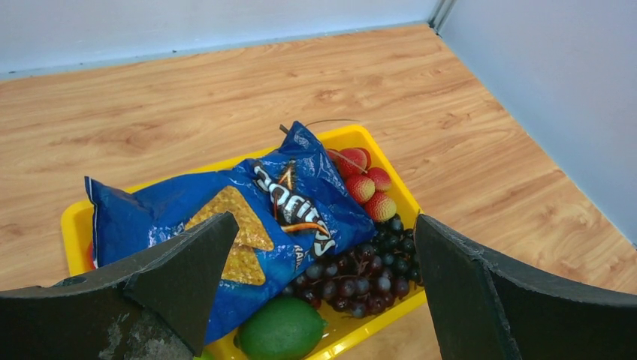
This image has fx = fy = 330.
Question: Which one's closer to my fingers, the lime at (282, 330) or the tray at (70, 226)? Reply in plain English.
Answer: It's the lime.

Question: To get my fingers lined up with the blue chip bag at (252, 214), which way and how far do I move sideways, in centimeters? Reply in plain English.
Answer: My estimate is 6.7 cm to the left.

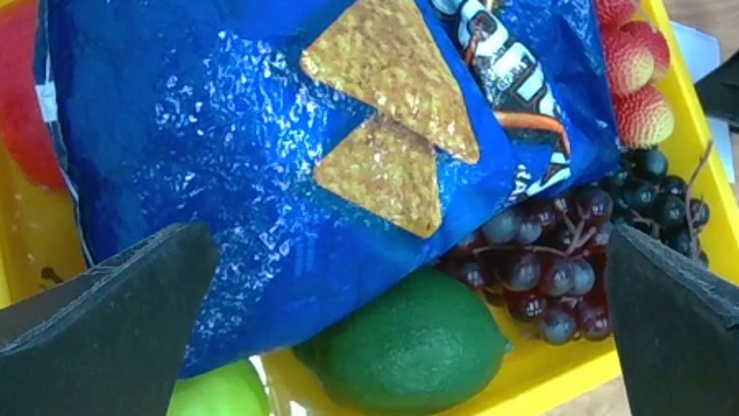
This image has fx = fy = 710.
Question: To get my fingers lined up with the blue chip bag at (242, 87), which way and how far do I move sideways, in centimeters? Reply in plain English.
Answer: My estimate is 4.9 cm to the left.

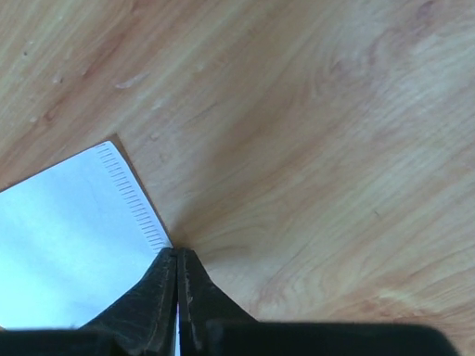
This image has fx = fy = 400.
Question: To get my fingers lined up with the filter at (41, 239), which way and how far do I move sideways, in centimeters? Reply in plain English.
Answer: My estimate is 5.0 cm to the left.

